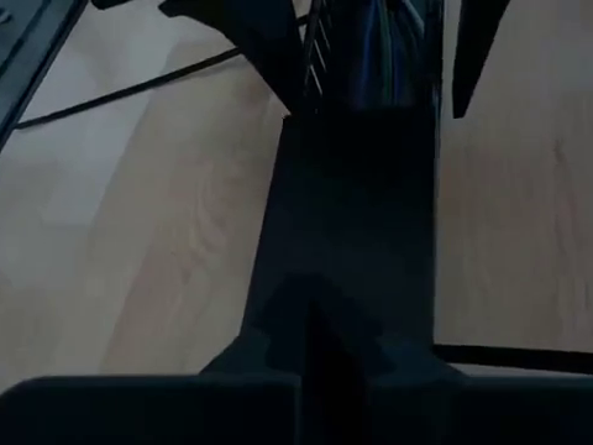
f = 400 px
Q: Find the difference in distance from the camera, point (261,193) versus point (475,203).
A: 2.3 cm more distance.
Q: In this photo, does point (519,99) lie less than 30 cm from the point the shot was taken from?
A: yep
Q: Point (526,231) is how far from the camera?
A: It's about 12.9 cm away.
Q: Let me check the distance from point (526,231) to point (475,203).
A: Just about 1.7 cm.
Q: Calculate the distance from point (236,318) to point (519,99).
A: My estimate is 12.6 cm.
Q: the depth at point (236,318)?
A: Looks like 14.4 cm.
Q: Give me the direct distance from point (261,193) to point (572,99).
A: Roughly 11.2 cm in a straight line.
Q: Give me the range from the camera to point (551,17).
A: Depth: 15.4 cm.
